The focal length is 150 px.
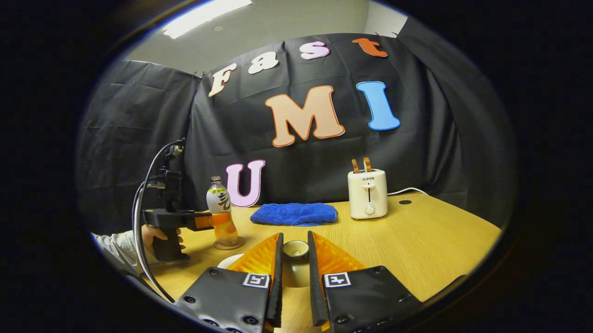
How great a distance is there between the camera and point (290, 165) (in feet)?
2.610

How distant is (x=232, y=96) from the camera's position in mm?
918

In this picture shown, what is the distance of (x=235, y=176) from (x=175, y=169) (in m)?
0.627

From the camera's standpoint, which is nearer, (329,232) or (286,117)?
(329,232)

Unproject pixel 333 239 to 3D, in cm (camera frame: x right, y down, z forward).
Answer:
(9.3, 20.8, 34.5)

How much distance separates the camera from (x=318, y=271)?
73mm

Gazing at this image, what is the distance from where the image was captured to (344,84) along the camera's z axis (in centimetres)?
66.9

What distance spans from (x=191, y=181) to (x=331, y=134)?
1185mm

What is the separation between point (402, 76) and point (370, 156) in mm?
602

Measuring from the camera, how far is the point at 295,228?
0.465 m

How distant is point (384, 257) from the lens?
0.206 metres

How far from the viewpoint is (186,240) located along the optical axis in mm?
350

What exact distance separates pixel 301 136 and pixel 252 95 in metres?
0.496

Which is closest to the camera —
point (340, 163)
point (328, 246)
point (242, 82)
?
point (328, 246)

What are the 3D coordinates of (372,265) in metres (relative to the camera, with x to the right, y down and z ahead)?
(0.138, 0.199, 0.196)

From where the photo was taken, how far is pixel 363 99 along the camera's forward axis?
0.638 m

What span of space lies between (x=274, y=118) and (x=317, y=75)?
40.4 centimetres

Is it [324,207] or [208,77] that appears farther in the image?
[208,77]

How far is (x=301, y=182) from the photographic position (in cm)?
79.0

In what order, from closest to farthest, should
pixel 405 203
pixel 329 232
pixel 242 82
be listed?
1. pixel 329 232
2. pixel 405 203
3. pixel 242 82

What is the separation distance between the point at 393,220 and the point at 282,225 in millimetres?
375

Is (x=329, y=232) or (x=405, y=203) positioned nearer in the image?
(x=329, y=232)

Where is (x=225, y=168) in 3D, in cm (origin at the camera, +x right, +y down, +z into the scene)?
(-49.2, -1.4, 92.2)
